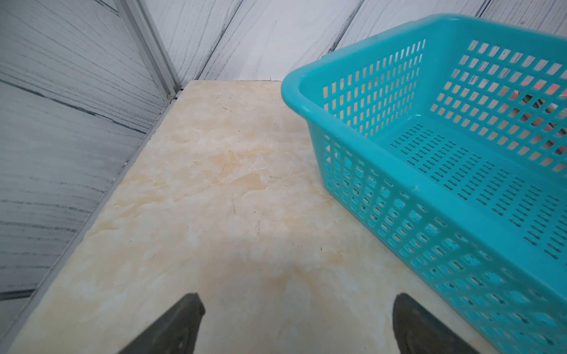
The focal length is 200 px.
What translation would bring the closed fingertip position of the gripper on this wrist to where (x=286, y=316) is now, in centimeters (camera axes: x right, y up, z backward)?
(-0.3, -4.0, -5.3)

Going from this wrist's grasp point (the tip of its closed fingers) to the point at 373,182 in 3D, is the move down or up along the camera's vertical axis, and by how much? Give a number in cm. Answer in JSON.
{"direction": "up", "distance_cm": 5.4}

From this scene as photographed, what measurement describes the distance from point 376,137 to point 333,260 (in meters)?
0.159

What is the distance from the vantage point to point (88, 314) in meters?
0.149

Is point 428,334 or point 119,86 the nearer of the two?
point 428,334

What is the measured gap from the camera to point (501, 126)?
0.235 metres

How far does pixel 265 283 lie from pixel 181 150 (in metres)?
0.193

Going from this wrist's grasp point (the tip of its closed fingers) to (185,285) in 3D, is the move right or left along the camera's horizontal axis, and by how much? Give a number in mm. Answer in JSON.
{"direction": "left", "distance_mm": 85}

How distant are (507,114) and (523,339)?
0.705ft

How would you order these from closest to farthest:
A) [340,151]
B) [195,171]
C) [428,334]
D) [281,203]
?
[428,334] < [340,151] < [281,203] < [195,171]

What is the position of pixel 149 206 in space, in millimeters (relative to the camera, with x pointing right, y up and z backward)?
(-147, -19, -206)

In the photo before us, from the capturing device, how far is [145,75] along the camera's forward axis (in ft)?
1.085

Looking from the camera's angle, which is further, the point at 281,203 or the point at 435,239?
the point at 281,203

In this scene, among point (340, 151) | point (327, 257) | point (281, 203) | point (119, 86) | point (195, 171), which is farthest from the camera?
point (119, 86)

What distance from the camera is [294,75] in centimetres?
15.1

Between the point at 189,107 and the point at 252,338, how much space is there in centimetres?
31.2

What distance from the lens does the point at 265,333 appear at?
14.3 centimetres

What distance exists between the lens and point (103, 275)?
166mm

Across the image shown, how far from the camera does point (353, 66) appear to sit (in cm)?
17.7

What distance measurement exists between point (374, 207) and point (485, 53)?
216 mm

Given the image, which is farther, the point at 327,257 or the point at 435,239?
the point at 327,257

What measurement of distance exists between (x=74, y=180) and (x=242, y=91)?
251mm

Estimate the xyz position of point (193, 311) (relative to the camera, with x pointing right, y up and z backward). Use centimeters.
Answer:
(-4.3, -5.1, -8.7)

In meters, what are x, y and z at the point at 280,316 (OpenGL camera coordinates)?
(-0.008, -0.090, -0.149)

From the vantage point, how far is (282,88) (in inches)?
5.61

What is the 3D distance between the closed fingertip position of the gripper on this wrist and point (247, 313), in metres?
0.075

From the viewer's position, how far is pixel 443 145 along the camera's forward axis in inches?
9.84
